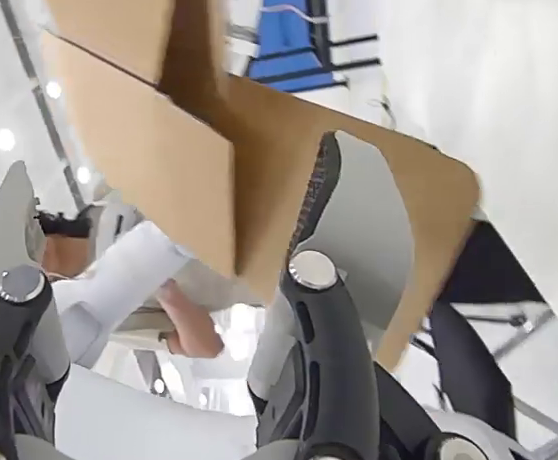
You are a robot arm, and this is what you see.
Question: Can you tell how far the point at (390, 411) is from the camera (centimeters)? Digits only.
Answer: 8.9

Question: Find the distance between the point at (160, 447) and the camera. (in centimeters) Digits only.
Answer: 46.5

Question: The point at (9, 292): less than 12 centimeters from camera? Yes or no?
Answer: yes

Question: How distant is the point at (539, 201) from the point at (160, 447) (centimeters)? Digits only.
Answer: 38.1

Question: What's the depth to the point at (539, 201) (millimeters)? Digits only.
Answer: 362

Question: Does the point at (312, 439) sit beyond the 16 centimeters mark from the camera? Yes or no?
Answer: no

